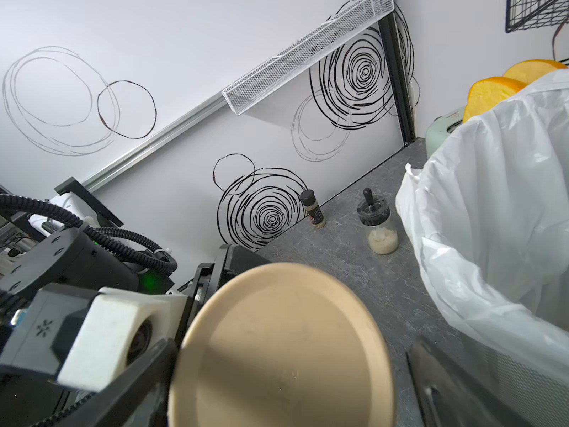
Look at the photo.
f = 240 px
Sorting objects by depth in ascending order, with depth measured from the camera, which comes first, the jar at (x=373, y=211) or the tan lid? The tan lid.
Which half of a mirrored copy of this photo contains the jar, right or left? Left.
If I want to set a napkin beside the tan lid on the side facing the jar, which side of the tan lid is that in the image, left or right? Right.
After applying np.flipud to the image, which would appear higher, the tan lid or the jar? The tan lid.
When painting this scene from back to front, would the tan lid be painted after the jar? Yes.
